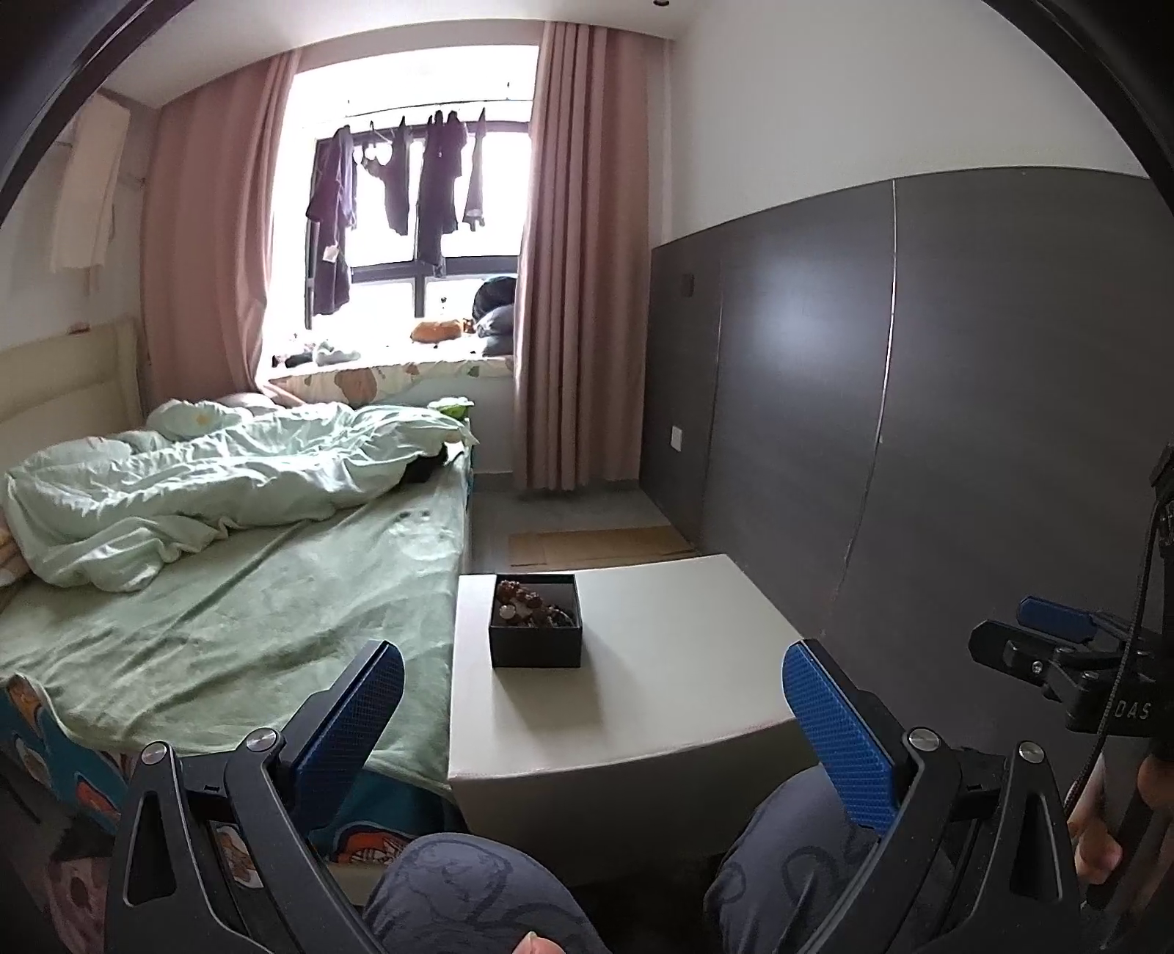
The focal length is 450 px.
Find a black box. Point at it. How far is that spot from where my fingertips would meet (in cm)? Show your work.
Where the fingertips would meet: pixel (589, 627), depth ~ 13.1 cm
Black box: pixel (515, 647), depth ~ 47.3 cm
Forward = object depth - fingertip depth = 47.3 - 13.1 = 34.2 cm
Right of the fingertips ~ -8.1 cm
Down from the fingertips ~ 11.6 cm
Total distance = sqrt(forward**2 + right**2 + down**2) = sqrt(34.2**2 + (-8.1)**2 + 11.6**2) = 37.0 cm
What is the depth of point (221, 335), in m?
1.427
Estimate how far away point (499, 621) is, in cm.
51.1
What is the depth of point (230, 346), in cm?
144.1
